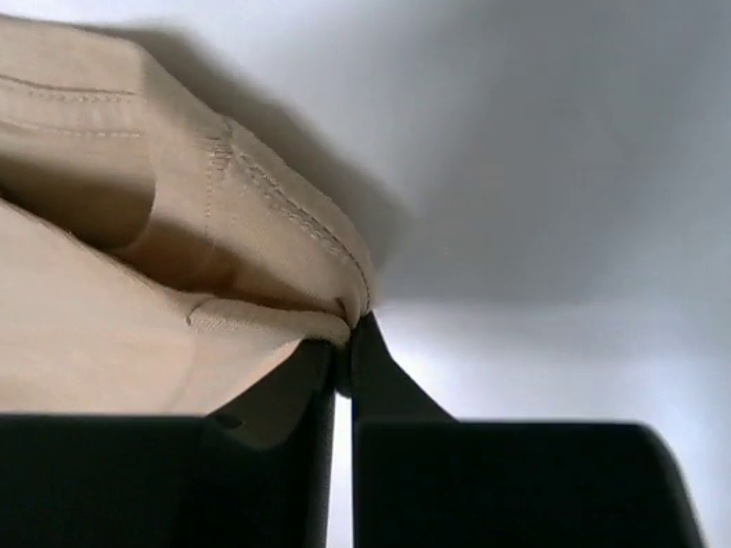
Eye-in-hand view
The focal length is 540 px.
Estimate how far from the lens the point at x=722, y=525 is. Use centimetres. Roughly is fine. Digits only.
23
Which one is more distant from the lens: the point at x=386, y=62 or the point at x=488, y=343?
point at x=488, y=343
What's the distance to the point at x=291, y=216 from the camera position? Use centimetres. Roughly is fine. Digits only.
11
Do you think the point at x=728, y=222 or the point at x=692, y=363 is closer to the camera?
point at x=728, y=222
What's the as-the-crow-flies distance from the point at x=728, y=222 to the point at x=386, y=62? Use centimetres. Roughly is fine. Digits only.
8
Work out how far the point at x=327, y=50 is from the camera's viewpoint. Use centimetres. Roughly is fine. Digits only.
9
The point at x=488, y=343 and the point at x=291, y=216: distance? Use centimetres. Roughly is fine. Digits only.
7
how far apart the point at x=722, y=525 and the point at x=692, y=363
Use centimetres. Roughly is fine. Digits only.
13
